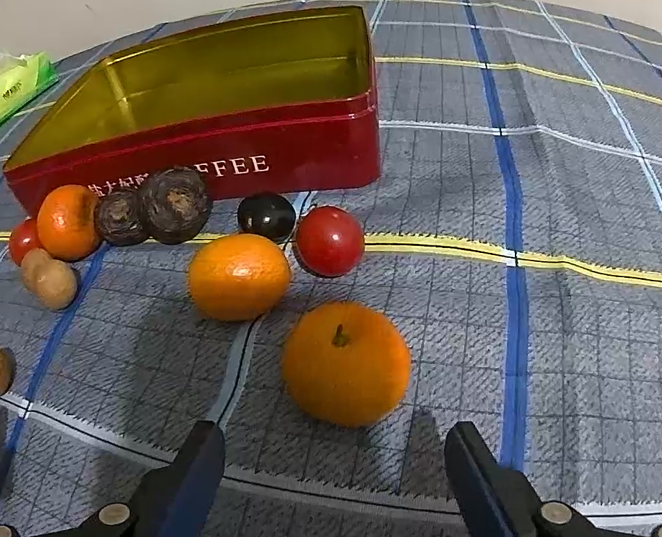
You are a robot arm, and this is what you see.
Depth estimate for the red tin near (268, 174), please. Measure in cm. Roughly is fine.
21
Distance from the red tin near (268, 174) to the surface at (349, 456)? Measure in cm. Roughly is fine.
14
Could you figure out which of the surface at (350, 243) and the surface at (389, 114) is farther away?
surface at (389, 114)
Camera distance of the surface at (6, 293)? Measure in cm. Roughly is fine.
21
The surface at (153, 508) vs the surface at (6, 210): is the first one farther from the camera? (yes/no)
no
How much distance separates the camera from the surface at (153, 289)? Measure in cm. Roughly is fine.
19
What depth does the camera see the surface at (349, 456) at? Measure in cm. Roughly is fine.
13
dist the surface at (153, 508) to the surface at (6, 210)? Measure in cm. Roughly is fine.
32
